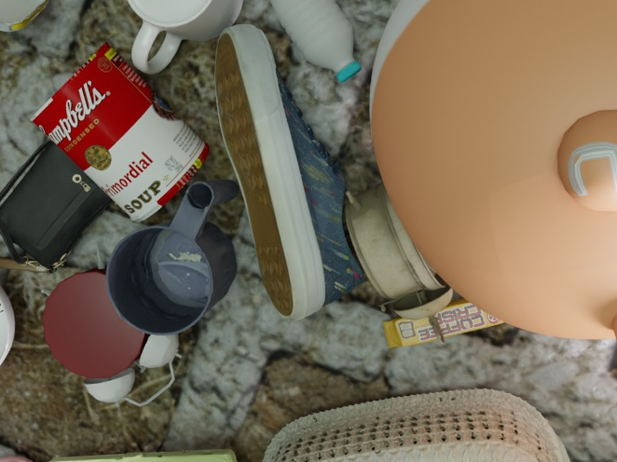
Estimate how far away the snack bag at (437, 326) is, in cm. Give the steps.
Edges: (387, 346), (497, 318)
Real size parallel to the image plane ≈ 9.0 cm
Apparent size = √((497 − 387)² + (346 − 318)²) = 114 px
Focal length ≈ 860 px
Distance = focal length × real size ÷ apparent size = 860 × 9.0 ÷ 114 = 67.9 cm
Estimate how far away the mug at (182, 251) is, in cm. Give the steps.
Edges: (108, 293), (239, 188)
Real size parallel to the image plane ≈ 13.4 cm
Apparent size = √((239 − 108)² + (293 − 188)²) = 168 px
Distance = focal length × real size ÷ apparent size = 860 × 13.4 ÷ 168 = 68.6 cm
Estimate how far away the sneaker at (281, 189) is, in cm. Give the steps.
Edges: (242, 24), (321, 308)
Real size parallel to the image plane ≈ 23.1 cm
Apparent size = √((321 − 242)² + (308 − 24)²) = 295 px
Distance = focal length × real size ÷ apparent size = 860 × 23.1 ÷ 295 = 67.3 cm
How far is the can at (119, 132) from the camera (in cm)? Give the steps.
Edges: (67, 80), (178, 191)
Real size parallel to the image plane ≈ 12.5 cm
Apparent size = √((178 − 67)² + (191 − 80)²) = 157 px
Distance = focal length × real size ÷ apparent size = 860 × 12.5 ÷ 157 = 68.5 cm
